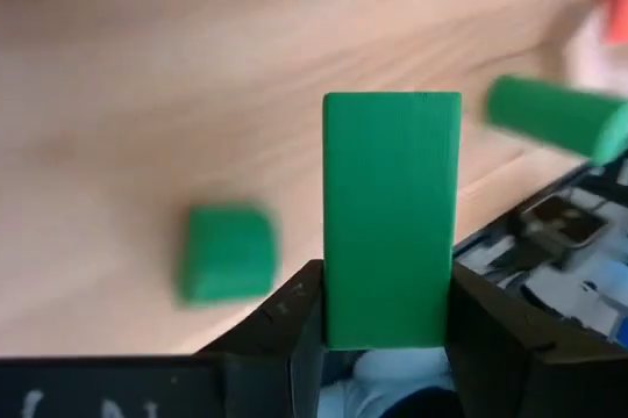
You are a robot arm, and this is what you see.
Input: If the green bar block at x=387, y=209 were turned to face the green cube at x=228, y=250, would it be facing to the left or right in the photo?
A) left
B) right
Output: A)
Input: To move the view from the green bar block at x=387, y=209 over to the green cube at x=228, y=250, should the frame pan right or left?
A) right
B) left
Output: B)
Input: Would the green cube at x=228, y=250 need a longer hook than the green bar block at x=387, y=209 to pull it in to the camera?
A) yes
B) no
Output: A)
